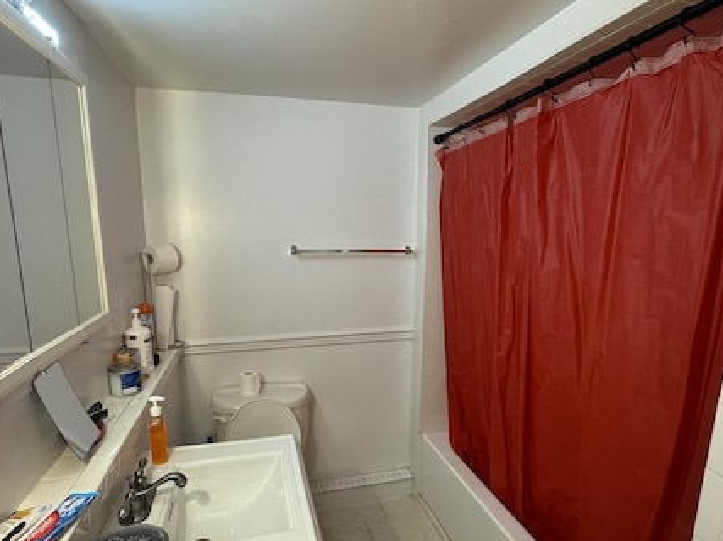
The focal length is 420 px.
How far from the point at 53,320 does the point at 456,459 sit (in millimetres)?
1790

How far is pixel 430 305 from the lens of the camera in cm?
222

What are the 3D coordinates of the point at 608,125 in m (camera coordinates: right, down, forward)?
(0.71, -0.40, 1.25)

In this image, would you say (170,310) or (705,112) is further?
(170,310)

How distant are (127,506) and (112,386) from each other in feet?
1.56

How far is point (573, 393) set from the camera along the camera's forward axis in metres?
1.37

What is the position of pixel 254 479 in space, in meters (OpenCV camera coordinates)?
(-0.35, 0.69, 1.30)

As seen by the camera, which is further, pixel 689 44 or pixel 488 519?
pixel 488 519

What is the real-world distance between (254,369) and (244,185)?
91 cm

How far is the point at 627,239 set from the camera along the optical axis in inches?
46.9

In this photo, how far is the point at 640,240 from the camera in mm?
1156

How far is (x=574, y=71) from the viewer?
4.35 ft

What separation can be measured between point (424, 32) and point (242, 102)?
0.94 metres

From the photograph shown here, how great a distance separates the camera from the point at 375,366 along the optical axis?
89.5 inches

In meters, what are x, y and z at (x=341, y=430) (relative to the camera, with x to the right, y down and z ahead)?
(-0.11, 0.90, 2.24)

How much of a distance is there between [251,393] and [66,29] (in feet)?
4.91

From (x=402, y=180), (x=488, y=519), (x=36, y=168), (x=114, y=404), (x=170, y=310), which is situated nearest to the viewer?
(x=36, y=168)

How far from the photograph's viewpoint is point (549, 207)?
1.48 meters

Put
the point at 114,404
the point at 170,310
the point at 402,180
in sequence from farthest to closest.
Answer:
1. the point at 402,180
2. the point at 170,310
3. the point at 114,404

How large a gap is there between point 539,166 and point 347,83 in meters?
0.89

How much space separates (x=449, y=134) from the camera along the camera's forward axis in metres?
2.03

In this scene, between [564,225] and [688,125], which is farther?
[564,225]

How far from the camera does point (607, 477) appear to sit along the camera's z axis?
1217 mm
